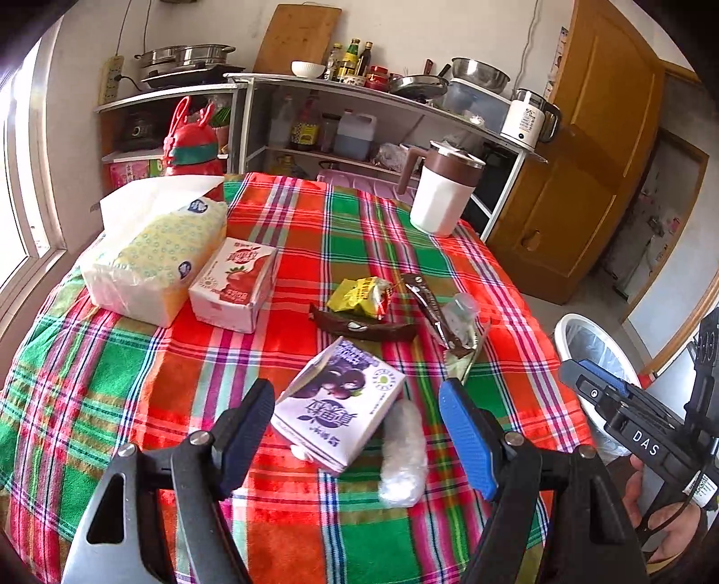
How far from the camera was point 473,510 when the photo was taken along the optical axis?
0.14 meters

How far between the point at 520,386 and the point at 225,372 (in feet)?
0.84

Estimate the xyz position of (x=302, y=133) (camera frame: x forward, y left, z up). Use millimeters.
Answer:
(991, 225, 747)

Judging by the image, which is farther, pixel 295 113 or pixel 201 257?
pixel 295 113

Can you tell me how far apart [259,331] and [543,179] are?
1.33m

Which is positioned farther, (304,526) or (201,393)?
(201,393)

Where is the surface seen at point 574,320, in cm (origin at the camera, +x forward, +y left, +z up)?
(35.3, -36.3, -1.8)

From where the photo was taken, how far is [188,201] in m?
0.21

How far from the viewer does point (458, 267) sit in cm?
34.7

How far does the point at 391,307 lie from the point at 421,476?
6.36 inches

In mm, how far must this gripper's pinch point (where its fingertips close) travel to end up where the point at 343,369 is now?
32

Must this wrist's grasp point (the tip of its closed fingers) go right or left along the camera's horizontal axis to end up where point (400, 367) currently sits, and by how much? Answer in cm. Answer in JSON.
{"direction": "right", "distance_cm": 3.5}

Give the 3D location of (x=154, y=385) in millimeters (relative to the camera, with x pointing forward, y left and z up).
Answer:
(147, 137, -52)

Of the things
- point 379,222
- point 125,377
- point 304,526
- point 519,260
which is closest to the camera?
point 304,526

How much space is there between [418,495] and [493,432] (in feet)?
0.25

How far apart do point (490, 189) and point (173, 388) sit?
1.31 meters

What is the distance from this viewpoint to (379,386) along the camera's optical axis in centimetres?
15.6

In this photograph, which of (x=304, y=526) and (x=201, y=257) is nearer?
(x=304, y=526)

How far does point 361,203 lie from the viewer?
414 mm

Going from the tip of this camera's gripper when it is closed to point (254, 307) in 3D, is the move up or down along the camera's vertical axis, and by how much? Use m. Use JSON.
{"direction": "up", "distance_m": 0.036}

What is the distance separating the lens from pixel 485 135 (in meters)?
0.83

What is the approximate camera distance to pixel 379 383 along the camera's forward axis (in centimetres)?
15.7

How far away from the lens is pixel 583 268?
1230 millimetres

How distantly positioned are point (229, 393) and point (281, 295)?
0.337ft

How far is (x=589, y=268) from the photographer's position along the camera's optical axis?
4.021 feet

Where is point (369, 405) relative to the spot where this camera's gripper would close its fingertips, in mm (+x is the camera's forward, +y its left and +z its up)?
(16, -8, -19)

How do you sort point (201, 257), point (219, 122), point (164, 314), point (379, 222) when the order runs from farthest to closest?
point (219, 122)
point (379, 222)
point (201, 257)
point (164, 314)
